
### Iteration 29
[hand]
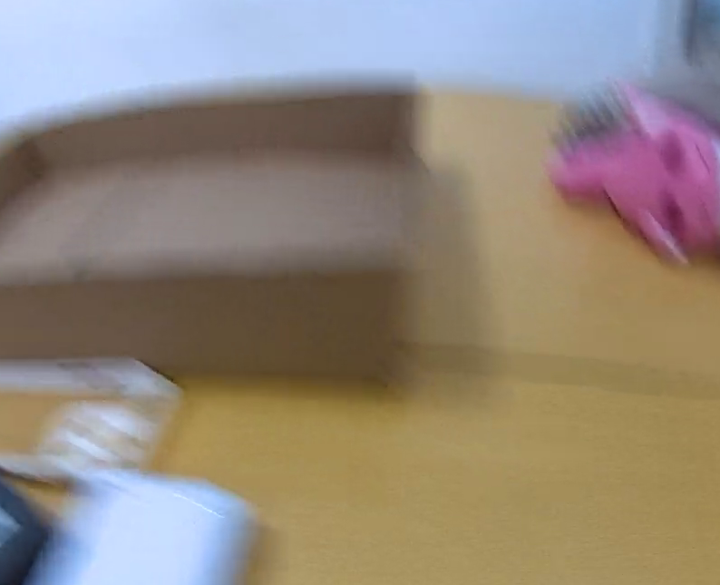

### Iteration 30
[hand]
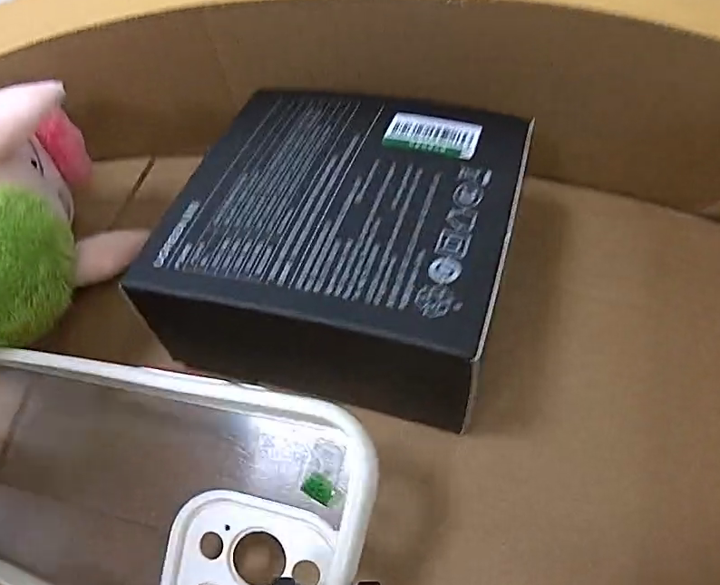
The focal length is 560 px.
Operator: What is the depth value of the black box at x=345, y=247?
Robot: 14.4 cm.
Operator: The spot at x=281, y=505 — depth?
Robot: 13.0 cm.
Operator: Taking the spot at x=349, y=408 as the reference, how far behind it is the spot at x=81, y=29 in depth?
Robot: 2.9 cm.
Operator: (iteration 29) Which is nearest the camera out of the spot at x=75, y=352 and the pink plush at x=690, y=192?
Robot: The spot at x=75, y=352.
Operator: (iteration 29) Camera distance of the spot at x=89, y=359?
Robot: 28.4 cm.
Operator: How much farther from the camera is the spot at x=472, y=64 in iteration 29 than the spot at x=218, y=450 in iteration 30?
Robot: 80.8 cm.
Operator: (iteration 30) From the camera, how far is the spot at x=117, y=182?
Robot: 25.0 cm.
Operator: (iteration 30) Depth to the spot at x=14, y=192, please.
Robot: 15.2 cm.
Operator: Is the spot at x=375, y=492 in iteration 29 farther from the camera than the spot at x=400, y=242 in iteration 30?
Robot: Yes.
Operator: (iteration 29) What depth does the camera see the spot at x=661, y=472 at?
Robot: 23.8 cm.
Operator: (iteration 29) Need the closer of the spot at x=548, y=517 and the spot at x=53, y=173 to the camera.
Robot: The spot at x=548, y=517.
